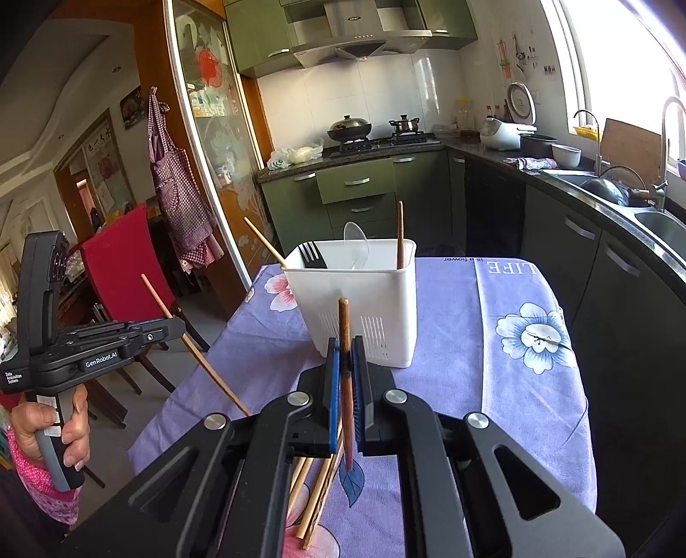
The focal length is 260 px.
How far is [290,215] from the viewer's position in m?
1.759

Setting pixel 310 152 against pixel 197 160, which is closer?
pixel 197 160

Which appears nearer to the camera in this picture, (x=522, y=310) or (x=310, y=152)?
(x=522, y=310)

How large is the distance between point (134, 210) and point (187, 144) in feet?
1.301

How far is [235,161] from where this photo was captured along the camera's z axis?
1371 millimetres

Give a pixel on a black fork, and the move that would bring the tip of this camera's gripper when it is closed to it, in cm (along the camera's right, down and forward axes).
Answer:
[310, 256], offset (-3.9, -6.9, 19.5)

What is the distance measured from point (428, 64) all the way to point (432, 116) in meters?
0.486

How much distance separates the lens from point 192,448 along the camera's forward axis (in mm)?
53

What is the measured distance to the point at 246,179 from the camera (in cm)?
150.8

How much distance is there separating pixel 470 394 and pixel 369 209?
157.3 cm

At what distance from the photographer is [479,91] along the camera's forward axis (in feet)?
4.639

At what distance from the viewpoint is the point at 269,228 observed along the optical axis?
1.810 m

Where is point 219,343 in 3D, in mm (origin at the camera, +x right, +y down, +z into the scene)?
(-222, 109, 441)

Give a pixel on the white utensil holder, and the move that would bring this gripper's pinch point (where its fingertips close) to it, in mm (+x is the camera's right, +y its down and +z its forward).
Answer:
(364,309), offset (24, -9, 148)

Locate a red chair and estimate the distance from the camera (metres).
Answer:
[124,275], 0.878 metres

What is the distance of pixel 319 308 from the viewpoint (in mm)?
302

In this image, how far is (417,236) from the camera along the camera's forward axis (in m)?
1.817

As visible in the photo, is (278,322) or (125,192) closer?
(278,322)

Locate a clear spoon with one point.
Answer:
(356, 247)

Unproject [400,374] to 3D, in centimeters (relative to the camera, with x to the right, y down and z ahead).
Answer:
(7.6, 11.6, 31.8)

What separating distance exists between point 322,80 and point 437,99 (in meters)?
0.950

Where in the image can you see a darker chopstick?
[344,326]
